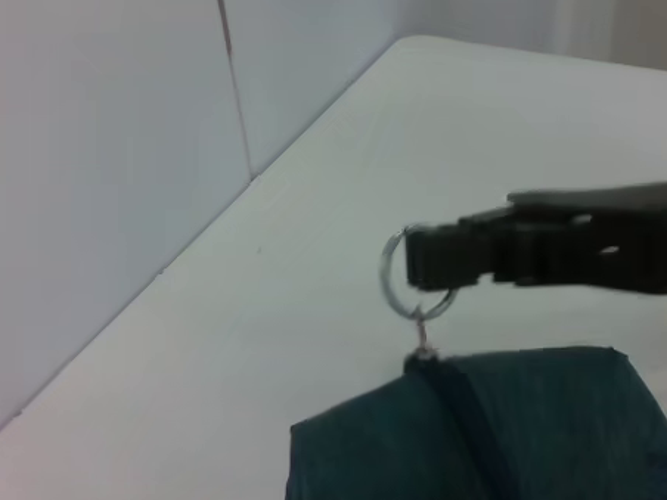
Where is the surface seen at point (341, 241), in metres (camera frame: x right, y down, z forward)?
(0.005, -0.006, 0.591)

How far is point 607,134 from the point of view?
66.3 centimetres

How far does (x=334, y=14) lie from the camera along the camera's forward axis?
67.8 centimetres

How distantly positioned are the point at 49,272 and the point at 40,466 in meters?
0.10

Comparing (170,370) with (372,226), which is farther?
(372,226)

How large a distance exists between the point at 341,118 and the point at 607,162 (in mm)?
204

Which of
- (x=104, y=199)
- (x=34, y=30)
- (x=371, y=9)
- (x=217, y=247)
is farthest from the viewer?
(x=371, y=9)

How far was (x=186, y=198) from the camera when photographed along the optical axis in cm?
58.0

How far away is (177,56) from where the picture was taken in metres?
0.53

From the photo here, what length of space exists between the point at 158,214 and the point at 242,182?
9.3 cm

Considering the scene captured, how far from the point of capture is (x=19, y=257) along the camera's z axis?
1.527 feet

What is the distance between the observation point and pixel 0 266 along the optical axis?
456mm

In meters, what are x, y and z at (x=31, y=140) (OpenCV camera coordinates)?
(-0.149, -0.054, 0.450)

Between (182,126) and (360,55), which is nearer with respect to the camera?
(182,126)

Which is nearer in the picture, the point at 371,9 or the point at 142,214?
the point at 142,214

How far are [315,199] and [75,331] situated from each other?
0.19m

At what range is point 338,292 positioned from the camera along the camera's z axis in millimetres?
552

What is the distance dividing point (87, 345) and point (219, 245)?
0.11 m

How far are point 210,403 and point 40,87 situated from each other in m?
0.19

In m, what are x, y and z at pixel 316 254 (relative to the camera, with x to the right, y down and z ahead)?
(-0.011, 0.003, 0.582)

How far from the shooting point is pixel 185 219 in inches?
23.03

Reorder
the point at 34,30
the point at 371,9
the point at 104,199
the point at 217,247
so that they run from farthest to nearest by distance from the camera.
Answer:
the point at 371,9, the point at 217,247, the point at 104,199, the point at 34,30

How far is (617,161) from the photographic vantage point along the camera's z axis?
2.089ft
